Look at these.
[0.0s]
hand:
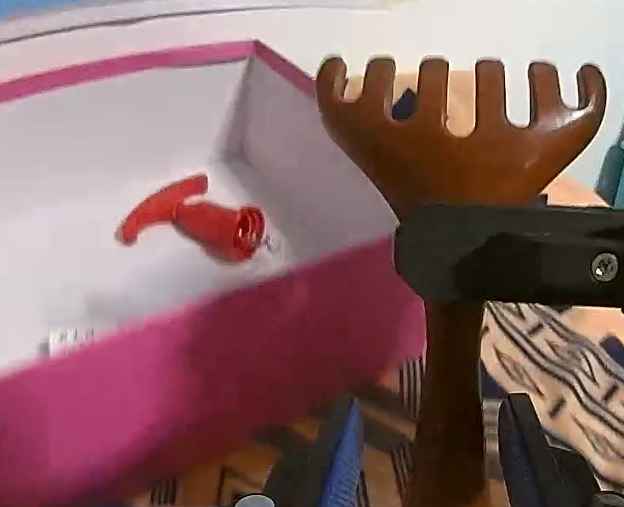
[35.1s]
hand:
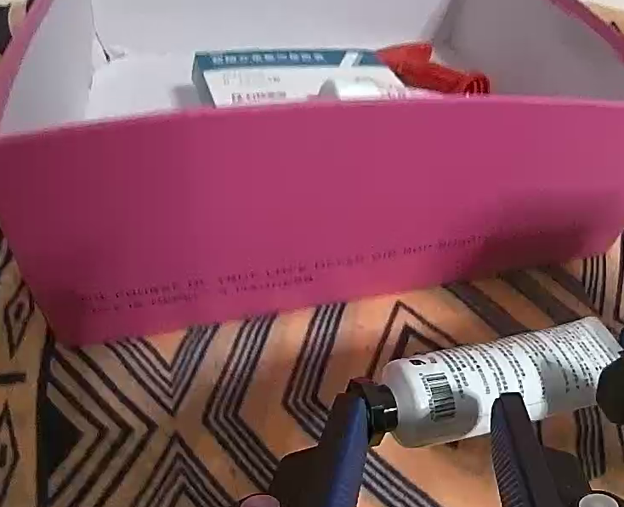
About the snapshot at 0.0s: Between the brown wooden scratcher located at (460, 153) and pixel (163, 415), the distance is 15.1 cm.
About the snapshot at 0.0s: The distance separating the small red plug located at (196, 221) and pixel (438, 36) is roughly 33.6 cm.
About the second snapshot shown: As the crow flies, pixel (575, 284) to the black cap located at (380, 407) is 17.5 cm.
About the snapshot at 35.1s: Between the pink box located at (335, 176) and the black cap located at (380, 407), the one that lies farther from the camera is the pink box.
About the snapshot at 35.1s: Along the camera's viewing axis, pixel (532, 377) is 13.3 cm out.
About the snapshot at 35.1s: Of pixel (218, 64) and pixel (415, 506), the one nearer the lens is pixel (415, 506).
